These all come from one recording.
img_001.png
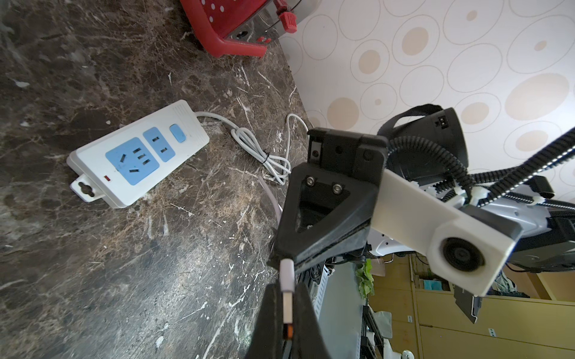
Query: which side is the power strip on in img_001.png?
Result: left
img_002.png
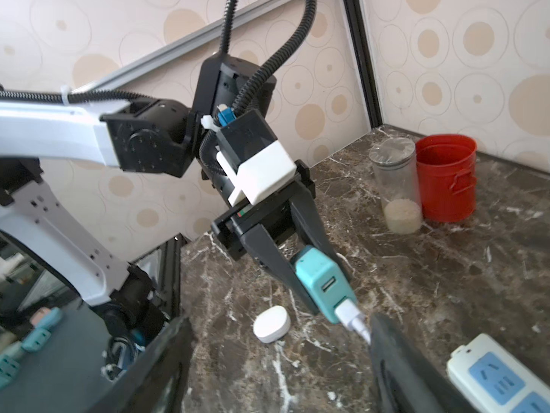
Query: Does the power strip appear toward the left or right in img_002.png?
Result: right
